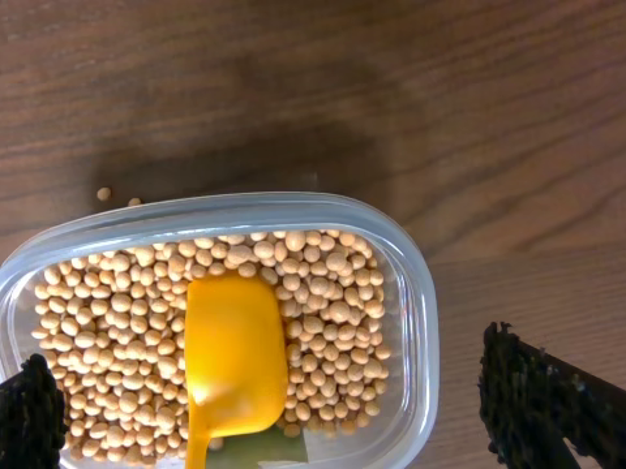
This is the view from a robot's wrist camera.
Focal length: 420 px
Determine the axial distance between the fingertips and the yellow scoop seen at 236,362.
0.046m
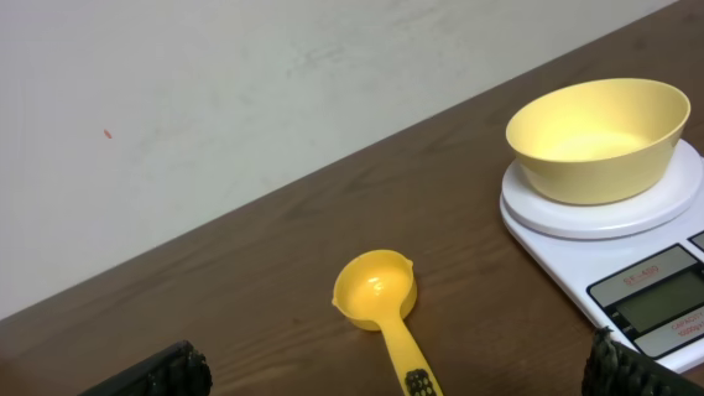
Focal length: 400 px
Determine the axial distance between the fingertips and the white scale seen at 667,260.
0.140m
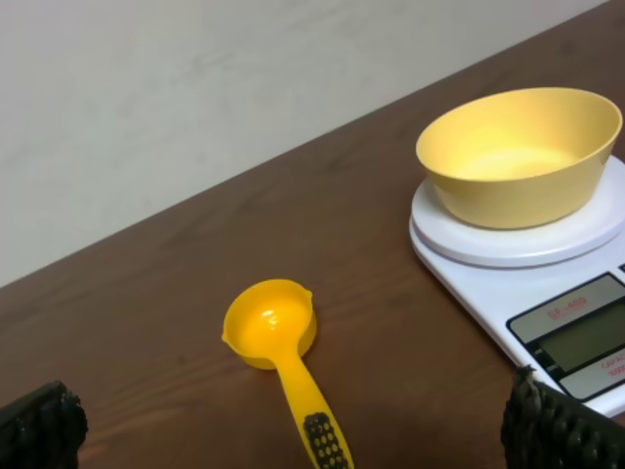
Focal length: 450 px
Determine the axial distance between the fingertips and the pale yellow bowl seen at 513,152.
0.248m
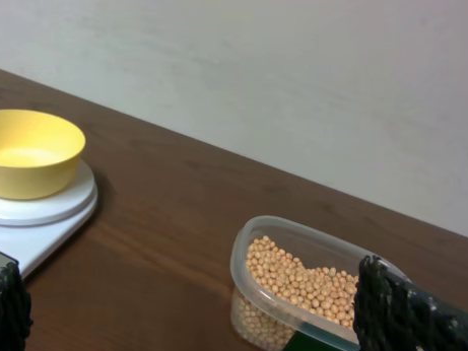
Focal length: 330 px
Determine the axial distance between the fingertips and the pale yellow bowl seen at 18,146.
0.266m
